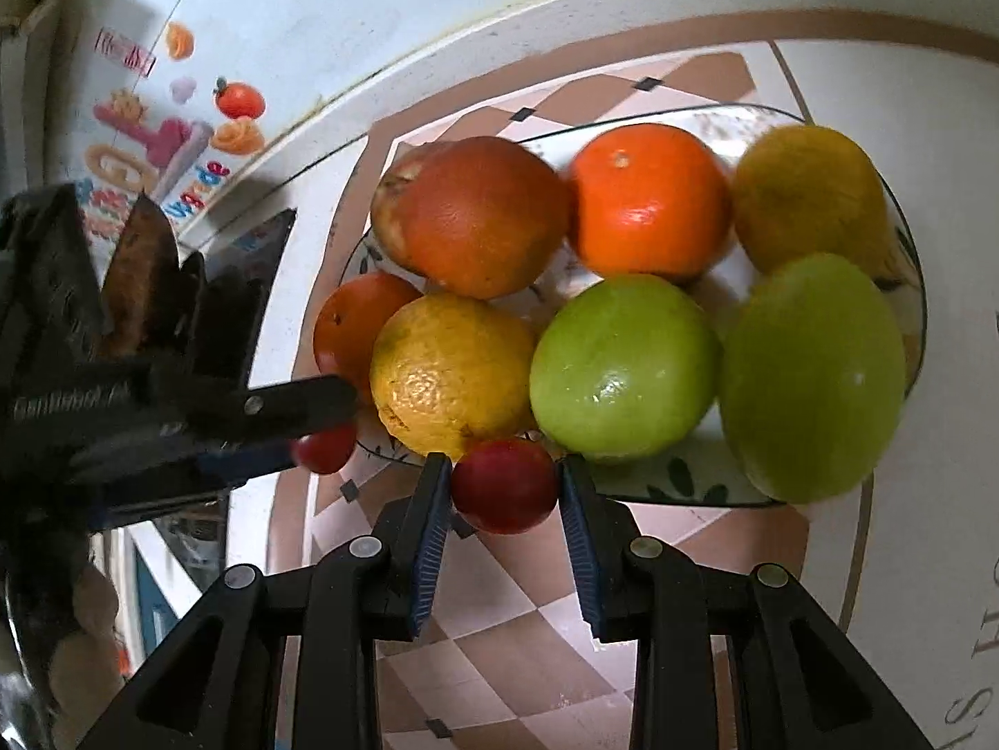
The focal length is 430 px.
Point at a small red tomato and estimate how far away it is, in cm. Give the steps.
Pixel: (505, 487)
Edges: (497, 440), (511, 534)
Size in the image = √((511 - 497)² + (534 - 440)²) = 95 px
Actual size ≈ 2.6 cm
Depth = focal length · actual size / size in the image = 430 · 2.6 / 95 = 11.8 cm
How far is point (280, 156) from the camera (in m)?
0.384
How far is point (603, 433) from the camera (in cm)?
11.4
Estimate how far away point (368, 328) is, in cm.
17.4
